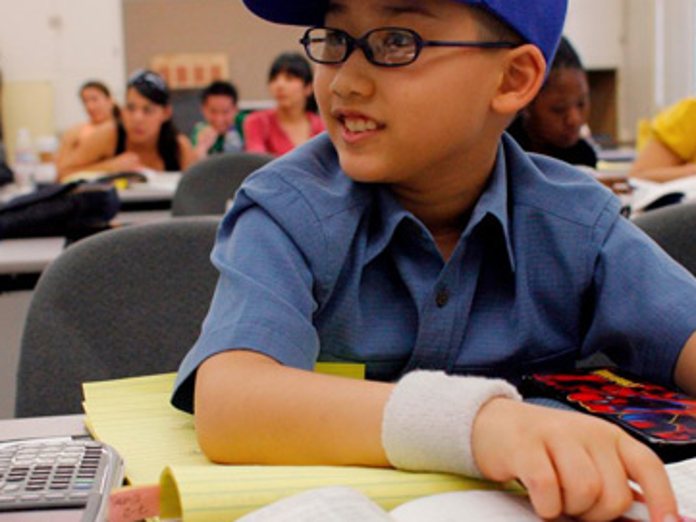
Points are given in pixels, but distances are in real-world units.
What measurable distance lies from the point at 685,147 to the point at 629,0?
5854 millimetres

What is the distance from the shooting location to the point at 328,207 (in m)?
0.96

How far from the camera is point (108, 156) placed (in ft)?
17.2

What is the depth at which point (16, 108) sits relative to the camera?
813 cm

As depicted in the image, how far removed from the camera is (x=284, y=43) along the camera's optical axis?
861cm

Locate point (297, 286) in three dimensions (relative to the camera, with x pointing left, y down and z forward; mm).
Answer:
(42, 22, 903)

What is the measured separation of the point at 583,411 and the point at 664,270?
0.25m

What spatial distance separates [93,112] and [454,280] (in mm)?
6344

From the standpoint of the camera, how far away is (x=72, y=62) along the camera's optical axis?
813cm

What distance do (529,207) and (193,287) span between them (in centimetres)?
51

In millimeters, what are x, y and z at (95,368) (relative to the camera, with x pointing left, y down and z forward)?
(299, 130, 1267)

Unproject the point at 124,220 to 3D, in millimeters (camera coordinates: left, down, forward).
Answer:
(671, -120, 3225)

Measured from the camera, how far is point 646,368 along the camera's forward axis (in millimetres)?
967

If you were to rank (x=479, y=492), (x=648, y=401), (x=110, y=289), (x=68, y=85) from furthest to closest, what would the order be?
1. (x=68, y=85)
2. (x=110, y=289)
3. (x=648, y=401)
4. (x=479, y=492)

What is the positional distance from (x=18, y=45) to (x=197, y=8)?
1391 mm

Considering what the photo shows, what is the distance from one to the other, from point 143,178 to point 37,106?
427cm

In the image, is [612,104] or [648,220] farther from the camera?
[612,104]

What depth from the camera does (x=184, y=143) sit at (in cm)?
530

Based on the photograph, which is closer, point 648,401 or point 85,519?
point 85,519

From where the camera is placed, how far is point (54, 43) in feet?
26.6

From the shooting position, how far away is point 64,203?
2633 mm

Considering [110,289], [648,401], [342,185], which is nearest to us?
[648,401]

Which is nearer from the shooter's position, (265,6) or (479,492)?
(479,492)
